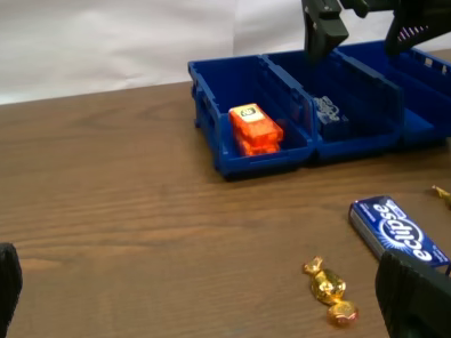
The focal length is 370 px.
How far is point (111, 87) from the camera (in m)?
0.614
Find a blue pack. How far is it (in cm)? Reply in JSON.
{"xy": [387, 230], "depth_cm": 29.6}
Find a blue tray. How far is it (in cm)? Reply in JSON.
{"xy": [416, 107], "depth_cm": 48.1}
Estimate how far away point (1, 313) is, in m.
0.092
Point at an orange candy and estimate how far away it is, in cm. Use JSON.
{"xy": [258, 133], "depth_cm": 39.5}
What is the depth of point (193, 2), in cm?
56.6
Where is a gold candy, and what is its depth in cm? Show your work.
Position in the image: (327, 286)
Edge pixels: (318, 298), (344, 283)
Size in the image = √((344 - 318)² + (298 - 283)²) = 30 px
Actual size ≈ 2.2 cm
Depth = focal length × actual size / size in the image = 370 × 2.2 / 30 = 27.1 cm
